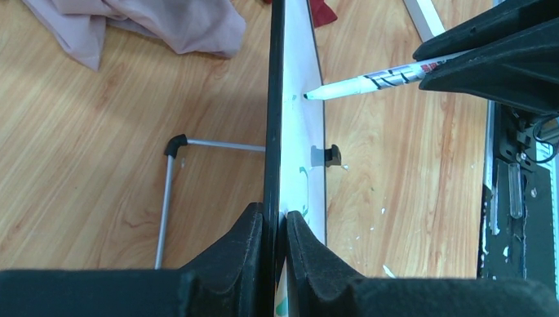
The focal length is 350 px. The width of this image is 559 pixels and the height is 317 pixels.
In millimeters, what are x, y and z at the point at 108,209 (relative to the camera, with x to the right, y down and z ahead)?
(-142, 42, 287)

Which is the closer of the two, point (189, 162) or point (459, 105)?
point (189, 162)

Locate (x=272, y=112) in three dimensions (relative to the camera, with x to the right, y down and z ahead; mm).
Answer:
(-3, -18, 142)

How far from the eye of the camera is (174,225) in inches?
11.88

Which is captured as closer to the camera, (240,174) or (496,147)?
(240,174)

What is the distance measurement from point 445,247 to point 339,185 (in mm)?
149

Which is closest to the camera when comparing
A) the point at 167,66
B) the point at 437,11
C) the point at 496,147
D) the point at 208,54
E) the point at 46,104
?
the point at 46,104

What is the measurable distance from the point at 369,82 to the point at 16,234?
0.273m

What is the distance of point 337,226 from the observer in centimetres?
35.9

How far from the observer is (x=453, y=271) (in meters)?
0.393

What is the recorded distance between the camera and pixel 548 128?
1.746 feet

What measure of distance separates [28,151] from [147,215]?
10.6 cm

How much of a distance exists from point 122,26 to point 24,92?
0.351 ft

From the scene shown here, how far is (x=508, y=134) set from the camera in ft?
1.643

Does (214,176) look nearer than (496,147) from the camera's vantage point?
Yes

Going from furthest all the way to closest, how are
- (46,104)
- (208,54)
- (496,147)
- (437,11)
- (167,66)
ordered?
(437,11)
(496,147)
(208,54)
(167,66)
(46,104)

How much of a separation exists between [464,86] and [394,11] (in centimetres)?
37.3

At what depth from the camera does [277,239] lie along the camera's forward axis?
0.409 feet

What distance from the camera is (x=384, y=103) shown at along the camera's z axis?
443 mm

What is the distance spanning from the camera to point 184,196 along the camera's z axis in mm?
314

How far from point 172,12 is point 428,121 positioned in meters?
0.332

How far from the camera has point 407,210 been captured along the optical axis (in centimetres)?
39.9

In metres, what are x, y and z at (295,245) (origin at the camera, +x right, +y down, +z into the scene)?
(0.004, 0.025, 0.099)
